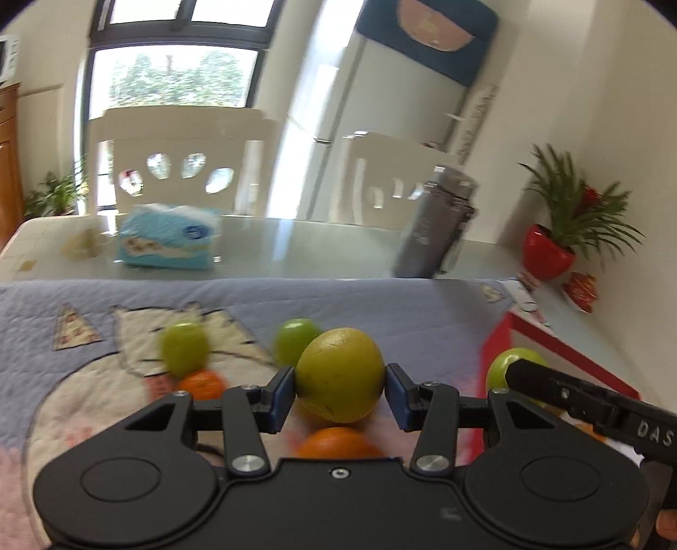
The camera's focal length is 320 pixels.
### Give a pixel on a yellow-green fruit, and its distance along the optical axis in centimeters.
[340, 375], 12.7 cm

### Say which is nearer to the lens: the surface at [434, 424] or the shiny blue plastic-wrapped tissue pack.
surface at [434, 424]

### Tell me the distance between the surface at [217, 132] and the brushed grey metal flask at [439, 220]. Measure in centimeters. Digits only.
41.4

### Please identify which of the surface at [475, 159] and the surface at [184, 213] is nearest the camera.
surface at [184, 213]

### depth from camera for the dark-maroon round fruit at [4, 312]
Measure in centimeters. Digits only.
not found

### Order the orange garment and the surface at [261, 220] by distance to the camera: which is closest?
orange garment not visible

